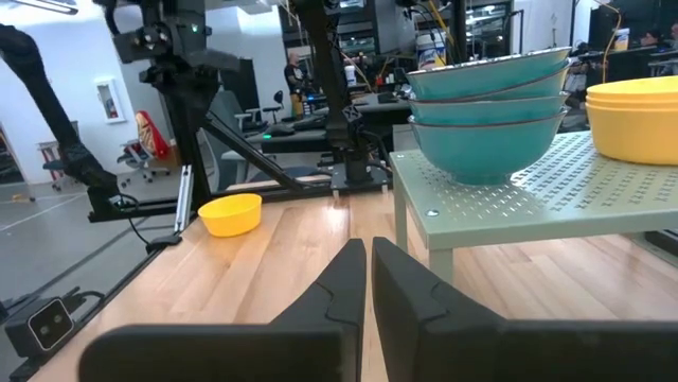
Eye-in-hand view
Depth ordering question: the spot at pixel (188, 186) in front of the spot at pixel (425, 272) relative to the camera? (yes/no) No
how far away is the spot at pixel (583, 22) from the camera in this shot
[m] 4.329
Where along the depth axis is the spot at pixel (346, 196), counting from the camera (m)? 0.752
please estimate depth for the spot at pixel (613, 310)
[m] 0.336
